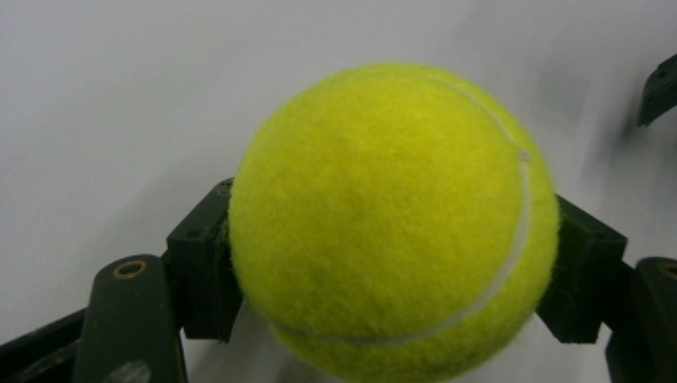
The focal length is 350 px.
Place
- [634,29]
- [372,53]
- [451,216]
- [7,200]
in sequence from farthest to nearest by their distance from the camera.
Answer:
[634,29] > [372,53] > [7,200] > [451,216]

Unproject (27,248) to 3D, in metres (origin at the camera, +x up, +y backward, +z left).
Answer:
(-0.018, -0.107, 0.097)

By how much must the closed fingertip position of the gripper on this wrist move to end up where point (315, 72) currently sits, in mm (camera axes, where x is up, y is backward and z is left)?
(56, -46, 21)

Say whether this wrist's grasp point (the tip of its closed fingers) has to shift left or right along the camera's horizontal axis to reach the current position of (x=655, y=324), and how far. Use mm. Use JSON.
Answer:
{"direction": "right", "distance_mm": 45}

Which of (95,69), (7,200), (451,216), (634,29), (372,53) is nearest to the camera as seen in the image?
(451,216)

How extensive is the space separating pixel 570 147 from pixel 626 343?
0.408 feet

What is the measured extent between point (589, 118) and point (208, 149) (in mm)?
189

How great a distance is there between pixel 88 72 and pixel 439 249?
15.2 centimetres

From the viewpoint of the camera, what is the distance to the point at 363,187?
0.058 m

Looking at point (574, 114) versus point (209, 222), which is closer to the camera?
point (209, 222)

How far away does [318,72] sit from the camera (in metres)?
0.158

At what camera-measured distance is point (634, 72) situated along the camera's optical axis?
20.3 centimetres

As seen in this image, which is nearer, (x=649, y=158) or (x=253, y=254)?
(x=253, y=254)

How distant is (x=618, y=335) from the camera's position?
7.2 centimetres

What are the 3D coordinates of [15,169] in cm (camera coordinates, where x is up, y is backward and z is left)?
(0.7, -11.6, 10.9)

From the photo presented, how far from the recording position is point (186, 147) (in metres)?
0.131

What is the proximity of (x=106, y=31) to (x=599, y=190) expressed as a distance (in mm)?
231

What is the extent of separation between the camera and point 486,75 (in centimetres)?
17.9

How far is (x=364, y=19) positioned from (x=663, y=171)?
0.169 m

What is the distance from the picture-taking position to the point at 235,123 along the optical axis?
0.139m

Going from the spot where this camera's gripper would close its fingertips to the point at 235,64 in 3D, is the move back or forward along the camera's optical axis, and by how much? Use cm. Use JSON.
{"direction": "forward", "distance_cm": 4.0}

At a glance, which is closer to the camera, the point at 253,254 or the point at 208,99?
the point at 253,254

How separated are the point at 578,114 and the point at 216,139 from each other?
18.0 cm

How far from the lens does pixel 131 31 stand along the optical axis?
148 millimetres

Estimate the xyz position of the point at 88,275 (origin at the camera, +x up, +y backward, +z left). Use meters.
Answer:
(-0.026, -0.107, 0.078)

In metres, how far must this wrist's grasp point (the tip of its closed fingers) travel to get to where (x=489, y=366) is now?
0.071

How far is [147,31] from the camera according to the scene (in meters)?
0.150
